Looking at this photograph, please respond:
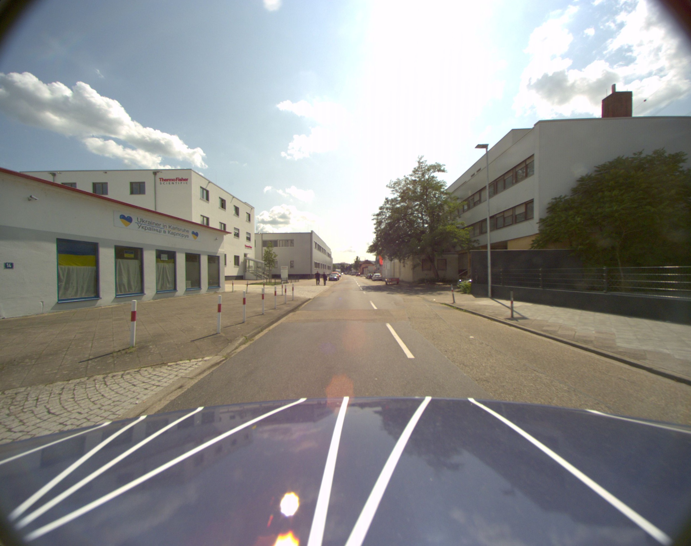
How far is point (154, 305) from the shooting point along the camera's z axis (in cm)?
1177

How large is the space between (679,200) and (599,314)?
13.7m

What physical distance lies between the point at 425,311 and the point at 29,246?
14260 mm

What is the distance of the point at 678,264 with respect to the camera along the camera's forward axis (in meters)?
16.4

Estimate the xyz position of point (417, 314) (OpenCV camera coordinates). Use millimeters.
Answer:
(2828, 1525, 9663)

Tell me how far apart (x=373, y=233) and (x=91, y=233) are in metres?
26.3

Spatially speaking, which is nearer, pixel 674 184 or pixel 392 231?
pixel 674 184

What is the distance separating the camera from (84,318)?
27.5 feet

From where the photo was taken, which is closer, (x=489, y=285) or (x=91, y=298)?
(x=91, y=298)

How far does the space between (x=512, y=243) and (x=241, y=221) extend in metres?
38.6

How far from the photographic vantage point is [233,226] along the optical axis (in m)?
38.2

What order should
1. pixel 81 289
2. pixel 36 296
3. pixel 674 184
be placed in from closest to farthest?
pixel 36 296 → pixel 81 289 → pixel 674 184

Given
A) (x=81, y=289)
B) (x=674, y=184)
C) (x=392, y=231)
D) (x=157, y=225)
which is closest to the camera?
(x=81, y=289)

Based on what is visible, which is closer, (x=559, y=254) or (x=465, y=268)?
(x=559, y=254)

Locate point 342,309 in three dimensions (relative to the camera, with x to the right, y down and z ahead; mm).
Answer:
(-188, 1548, 11180)

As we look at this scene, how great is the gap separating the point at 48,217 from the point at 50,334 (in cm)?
507

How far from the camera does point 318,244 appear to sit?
205 feet

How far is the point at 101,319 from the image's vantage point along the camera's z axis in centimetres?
819

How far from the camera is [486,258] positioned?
15.5 metres

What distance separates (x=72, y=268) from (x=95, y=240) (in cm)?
134

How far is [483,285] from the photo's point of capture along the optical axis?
15.5 metres

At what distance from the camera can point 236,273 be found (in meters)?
39.1

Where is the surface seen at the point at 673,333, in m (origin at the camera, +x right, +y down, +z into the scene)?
(7.92, 1.40, 5.88)
